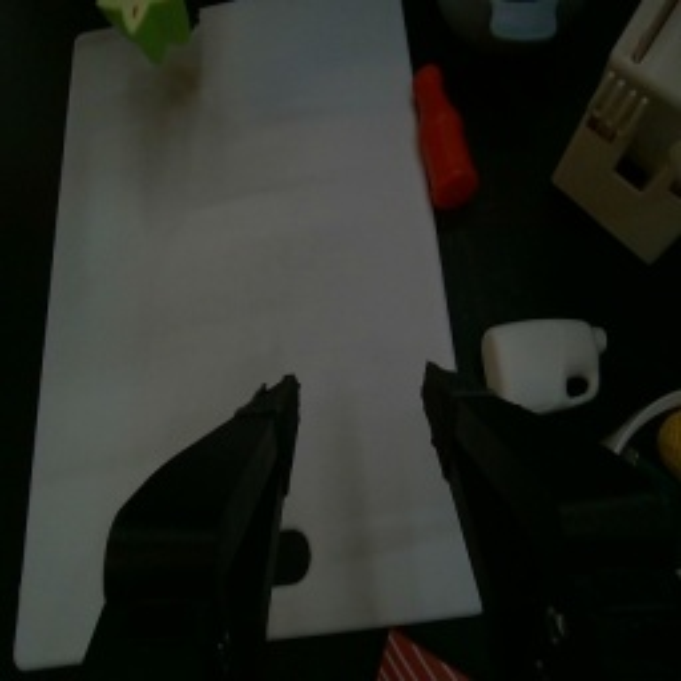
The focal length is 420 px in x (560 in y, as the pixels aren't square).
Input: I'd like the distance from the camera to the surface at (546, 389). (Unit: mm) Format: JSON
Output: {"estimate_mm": 244}
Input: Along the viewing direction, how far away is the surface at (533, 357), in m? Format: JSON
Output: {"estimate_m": 0.248}
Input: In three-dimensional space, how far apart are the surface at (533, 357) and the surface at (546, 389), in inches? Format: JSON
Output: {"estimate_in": 0.6}
